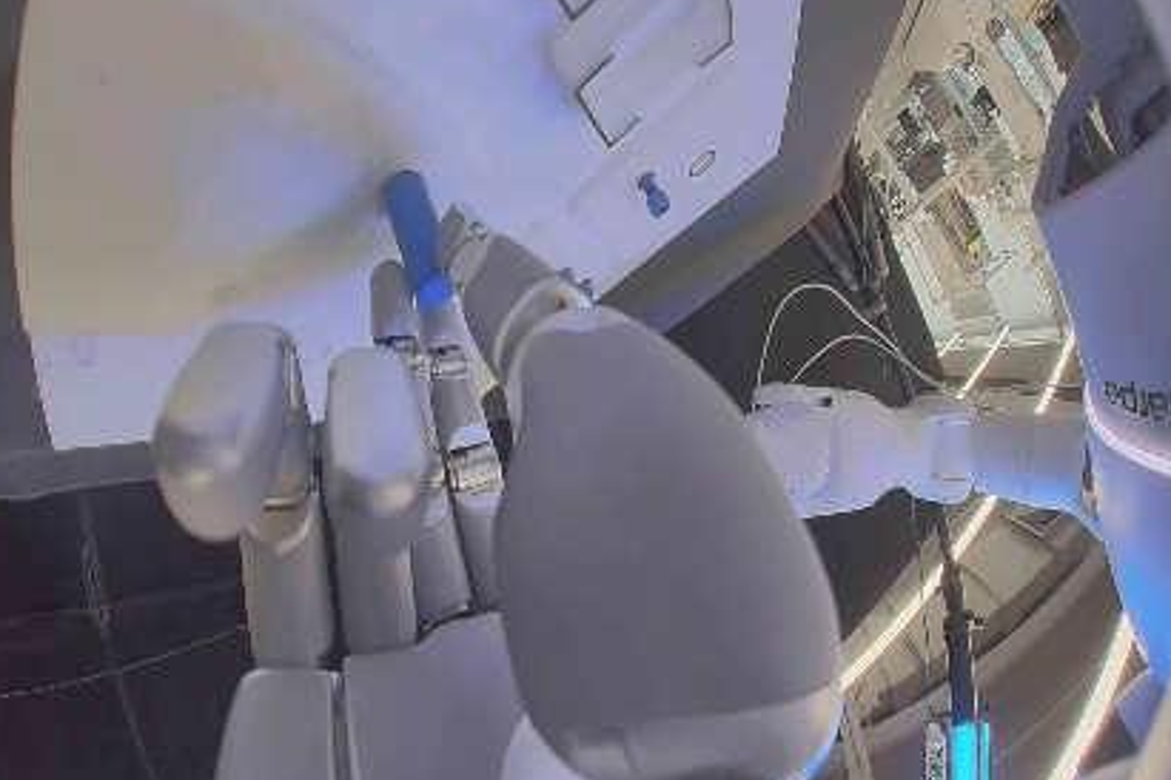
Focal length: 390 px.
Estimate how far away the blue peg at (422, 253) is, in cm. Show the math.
Physical size ≈ 4.3 cm
Edges: (399, 175), (439, 306)
Apparent size = sqrt((439 - 399)^2 + (306 - 175)^2) = 137 px
Distance = focal length * physical size / apparent size = 390 * 4.3 / 137 = 12.2 cm
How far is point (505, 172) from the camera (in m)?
0.166
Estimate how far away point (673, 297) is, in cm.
53.6
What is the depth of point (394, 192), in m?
0.127
